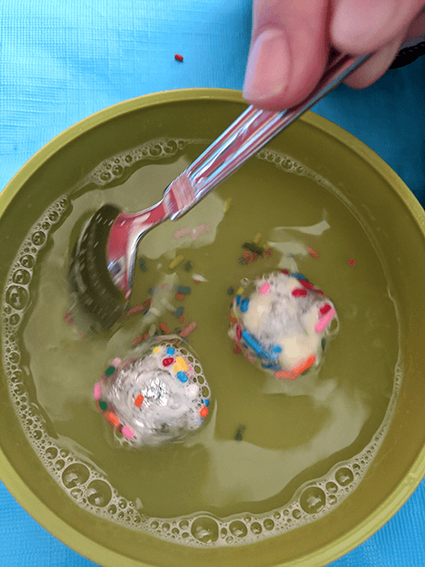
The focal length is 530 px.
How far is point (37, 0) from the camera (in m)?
0.209
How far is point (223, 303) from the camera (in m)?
0.202
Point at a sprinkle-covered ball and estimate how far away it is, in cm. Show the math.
Position in the image: (154, 394)
Opposite edges: (107, 420), (201, 366)
Size in pixels = √((201 − 107)² + (420 − 366)²) = 108 px
True size ≈ 3.7 cm
Distance = focal length × true size ÷ size in pixels = 530 × 3.7 ÷ 108 = 18.2 cm
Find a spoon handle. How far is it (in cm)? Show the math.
Position in the image: (247, 140)
Opposite edges: (167, 203), (370, 55)
Size in pixels = √((370 − 167)² + (203 − 55)²) = 251 px
True size ≈ 7.3 cm
Distance = focal length × true size ÷ size in pixels = 530 × 7.3 ÷ 251 = 15.4 cm
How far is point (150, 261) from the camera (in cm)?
19.9
